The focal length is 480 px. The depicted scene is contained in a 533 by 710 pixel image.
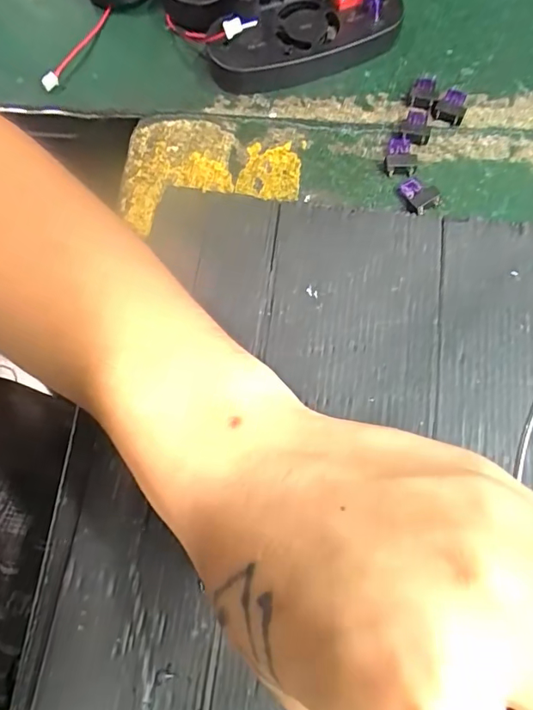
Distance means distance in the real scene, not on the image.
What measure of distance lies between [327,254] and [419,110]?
10.4cm

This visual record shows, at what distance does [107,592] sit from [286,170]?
220 millimetres

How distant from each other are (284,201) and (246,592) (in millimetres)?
196

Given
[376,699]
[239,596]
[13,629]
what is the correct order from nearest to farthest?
1. [376,699]
2. [239,596]
3. [13,629]

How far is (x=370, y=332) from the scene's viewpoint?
0.23 meters

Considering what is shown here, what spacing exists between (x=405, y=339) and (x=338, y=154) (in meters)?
0.11

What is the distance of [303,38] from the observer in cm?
27.5

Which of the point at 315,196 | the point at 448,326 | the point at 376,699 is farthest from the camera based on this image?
the point at 315,196

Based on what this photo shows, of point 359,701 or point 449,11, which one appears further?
point 449,11

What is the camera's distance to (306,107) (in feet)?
0.90

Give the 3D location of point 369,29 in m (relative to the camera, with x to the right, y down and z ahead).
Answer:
(0.059, -0.187, 0.276)

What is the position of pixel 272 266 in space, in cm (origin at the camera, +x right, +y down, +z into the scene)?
(0.3, -4.4, 24.0)

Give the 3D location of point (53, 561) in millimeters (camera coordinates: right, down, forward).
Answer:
(-90, 87, 204)

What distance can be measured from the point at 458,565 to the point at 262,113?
25.3 centimetres

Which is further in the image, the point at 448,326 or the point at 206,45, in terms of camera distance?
the point at 206,45

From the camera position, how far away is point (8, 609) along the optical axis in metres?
0.29

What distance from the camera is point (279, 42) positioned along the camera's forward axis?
0.27m

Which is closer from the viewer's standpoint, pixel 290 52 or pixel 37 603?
pixel 37 603

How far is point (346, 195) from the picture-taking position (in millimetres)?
255

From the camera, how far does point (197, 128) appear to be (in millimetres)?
267

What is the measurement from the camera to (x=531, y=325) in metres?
0.22

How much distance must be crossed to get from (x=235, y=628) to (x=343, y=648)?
0.04 m

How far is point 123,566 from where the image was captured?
0.20m
